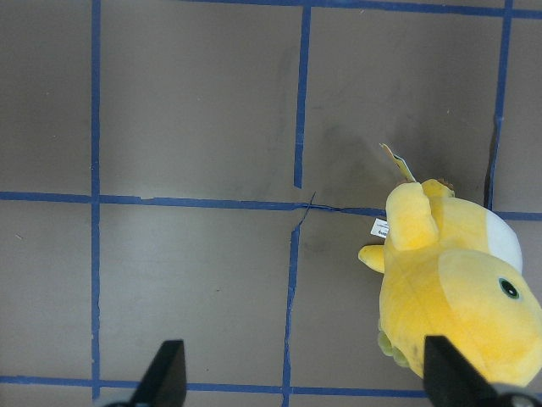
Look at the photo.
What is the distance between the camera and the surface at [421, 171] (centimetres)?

46.5

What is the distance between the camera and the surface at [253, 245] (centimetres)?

47.2

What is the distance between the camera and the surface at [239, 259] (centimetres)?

47.4

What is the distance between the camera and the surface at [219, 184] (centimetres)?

46.4

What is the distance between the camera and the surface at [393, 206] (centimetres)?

34.9

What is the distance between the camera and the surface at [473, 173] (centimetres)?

46.5

